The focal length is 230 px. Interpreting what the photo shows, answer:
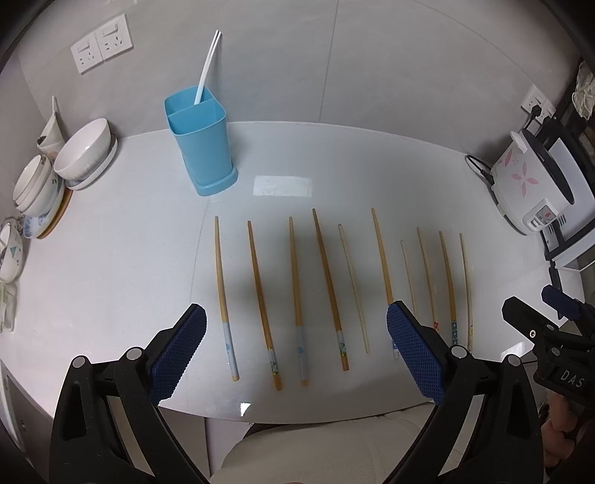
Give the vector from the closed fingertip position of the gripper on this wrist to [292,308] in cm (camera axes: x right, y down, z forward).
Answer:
(-0.4, 4.7, 15.6)

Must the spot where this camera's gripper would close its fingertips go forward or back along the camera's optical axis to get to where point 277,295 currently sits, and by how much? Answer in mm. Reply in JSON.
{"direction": "forward", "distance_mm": 162}

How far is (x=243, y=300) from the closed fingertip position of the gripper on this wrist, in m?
0.174

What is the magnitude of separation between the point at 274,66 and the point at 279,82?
0.038m

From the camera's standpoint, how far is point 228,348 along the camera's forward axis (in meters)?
0.257

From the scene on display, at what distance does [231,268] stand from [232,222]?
74mm

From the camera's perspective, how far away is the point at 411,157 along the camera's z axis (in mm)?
437

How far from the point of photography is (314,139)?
432mm

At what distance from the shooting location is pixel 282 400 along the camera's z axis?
0.233m

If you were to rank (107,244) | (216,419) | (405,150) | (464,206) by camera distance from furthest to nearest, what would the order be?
(405,150), (464,206), (107,244), (216,419)

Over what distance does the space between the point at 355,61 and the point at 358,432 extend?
57.1 cm

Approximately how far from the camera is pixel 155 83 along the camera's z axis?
1.039 ft

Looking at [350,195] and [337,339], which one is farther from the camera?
[350,195]

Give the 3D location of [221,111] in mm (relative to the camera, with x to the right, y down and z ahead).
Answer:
(-108, -196, 282)

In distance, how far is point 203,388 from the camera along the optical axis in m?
0.231

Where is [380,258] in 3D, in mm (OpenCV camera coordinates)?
(127, 20, 325)

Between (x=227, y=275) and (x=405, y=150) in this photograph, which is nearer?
(x=227, y=275)

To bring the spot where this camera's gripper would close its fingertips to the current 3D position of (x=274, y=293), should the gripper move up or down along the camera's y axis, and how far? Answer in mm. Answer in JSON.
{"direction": "down", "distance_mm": 29}

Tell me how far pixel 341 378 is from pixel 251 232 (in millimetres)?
238

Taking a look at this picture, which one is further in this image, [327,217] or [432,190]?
[432,190]

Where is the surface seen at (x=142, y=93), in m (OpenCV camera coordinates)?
(-0.330, -0.329, 0.330)

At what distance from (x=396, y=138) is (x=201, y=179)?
437 mm

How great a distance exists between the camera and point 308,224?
343 mm

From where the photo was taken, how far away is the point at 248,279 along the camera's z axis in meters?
0.300

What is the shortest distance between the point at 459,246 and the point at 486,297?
0.374 ft

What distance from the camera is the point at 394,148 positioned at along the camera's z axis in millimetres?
444

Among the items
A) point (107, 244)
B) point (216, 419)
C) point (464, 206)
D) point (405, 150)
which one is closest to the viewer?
point (216, 419)
